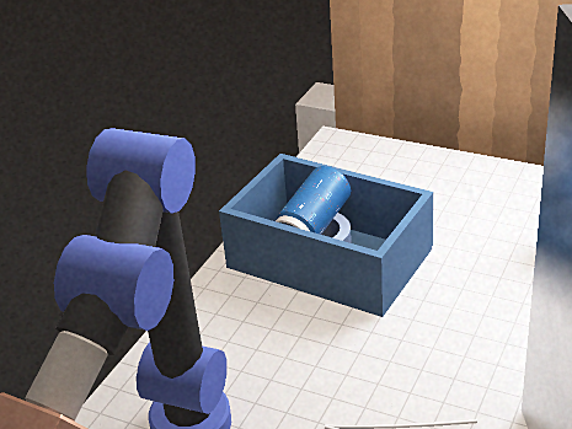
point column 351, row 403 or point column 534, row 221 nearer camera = point column 351, row 403
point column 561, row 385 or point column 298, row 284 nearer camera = point column 561, row 385
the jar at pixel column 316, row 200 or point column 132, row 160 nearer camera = point column 132, row 160
